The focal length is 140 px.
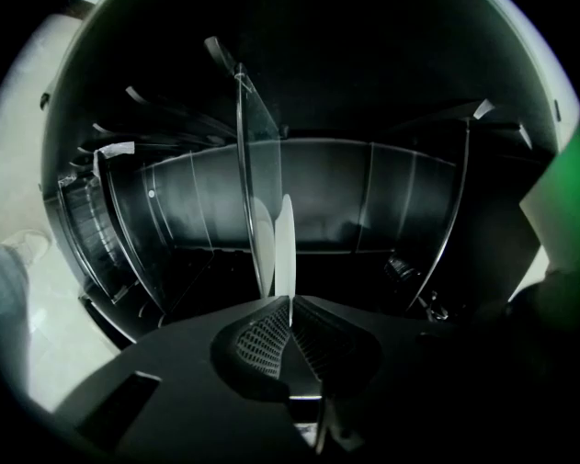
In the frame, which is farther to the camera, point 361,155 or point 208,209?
point 208,209

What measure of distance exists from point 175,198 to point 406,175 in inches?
25.67

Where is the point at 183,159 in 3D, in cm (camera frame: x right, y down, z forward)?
(-29.4, -19.9, 30.0)

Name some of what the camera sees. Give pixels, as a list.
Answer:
- white plate (286, 239)

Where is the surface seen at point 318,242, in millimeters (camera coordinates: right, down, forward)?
(76, 27, 367)

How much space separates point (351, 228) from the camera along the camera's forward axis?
13.47 inches

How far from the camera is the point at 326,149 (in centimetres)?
26.7

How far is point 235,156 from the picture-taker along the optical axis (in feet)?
0.963

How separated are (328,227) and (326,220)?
0.021 meters

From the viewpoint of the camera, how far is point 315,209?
33.0cm

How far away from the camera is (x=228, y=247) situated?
1.333ft

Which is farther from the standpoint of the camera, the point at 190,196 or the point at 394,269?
the point at 190,196

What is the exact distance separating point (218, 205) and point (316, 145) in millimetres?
290

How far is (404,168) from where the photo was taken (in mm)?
260

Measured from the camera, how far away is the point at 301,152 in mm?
274

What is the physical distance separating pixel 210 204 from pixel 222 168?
0.109 meters

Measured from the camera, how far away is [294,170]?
11.51 inches
